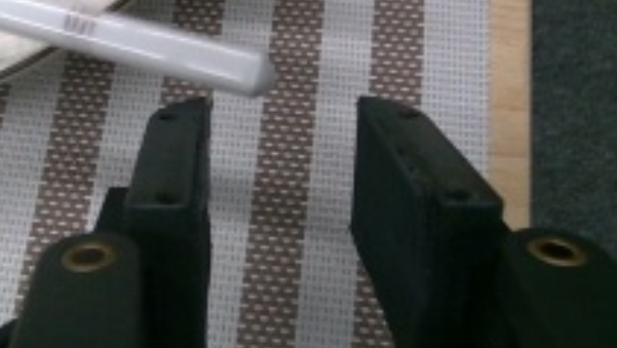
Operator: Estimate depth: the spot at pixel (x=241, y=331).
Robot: 13.0 centimetres
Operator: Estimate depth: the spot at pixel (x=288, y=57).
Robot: 14.1 centimetres
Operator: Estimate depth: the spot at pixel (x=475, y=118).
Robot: 14.2 centimetres
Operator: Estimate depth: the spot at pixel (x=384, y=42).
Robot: 14.4 centimetres
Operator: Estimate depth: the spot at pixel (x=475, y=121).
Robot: 14.2 centimetres
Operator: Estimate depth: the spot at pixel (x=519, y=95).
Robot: 14.4 centimetres
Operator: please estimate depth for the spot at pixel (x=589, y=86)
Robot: 83.5 centimetres
